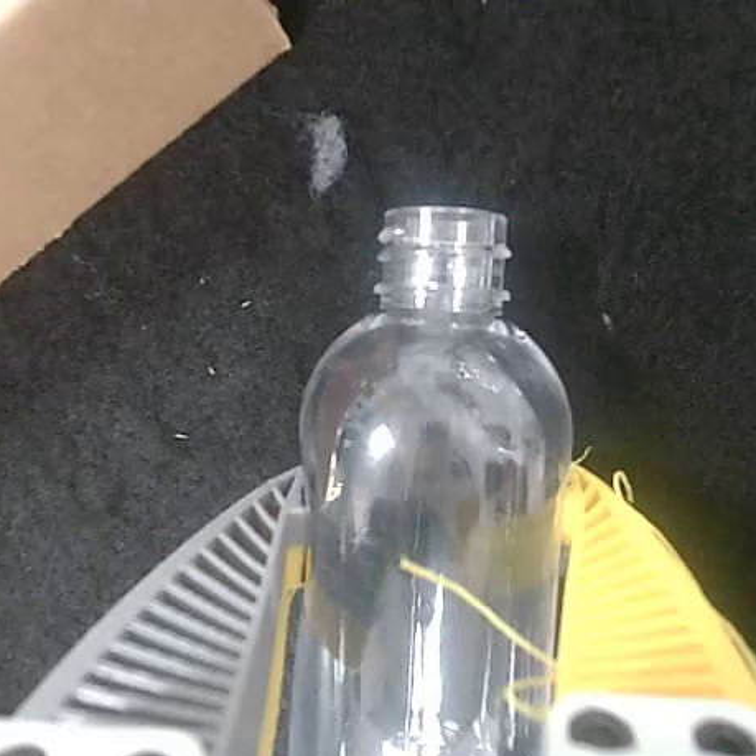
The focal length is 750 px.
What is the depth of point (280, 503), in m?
0.111
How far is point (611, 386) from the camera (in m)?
0.136
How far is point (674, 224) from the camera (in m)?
0.132
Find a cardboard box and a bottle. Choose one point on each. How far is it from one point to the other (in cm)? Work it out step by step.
Cardboard box: at (46, 98), depth: about 10.6 cm
Bottle: at (437, 419), depth: about 10.1 cm
Difference in the image plane: about 7.1 cm
Depth difference = 10.6 - 10.1 = 0.5 cm
Distance = sqrt(difference in the image plane^2 + depth difference^2) = sqrt(7.1^2 + 0.5^2) = 7.1 cm
